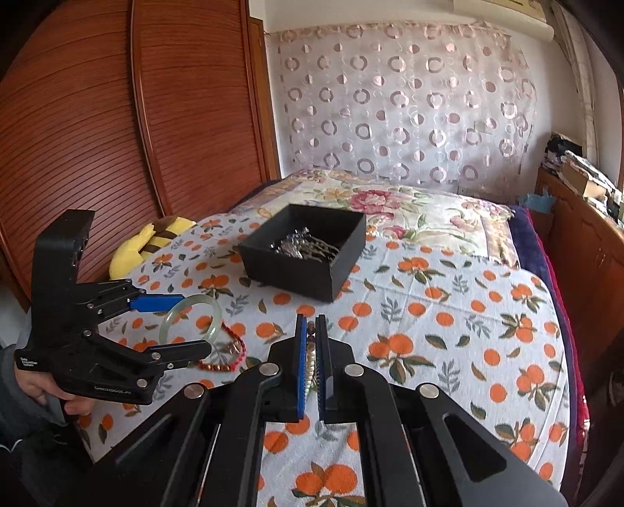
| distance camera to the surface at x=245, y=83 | 102.9 centimeters |
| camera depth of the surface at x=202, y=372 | 20.6 centimeters |
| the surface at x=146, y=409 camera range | 16.5 centimeters |
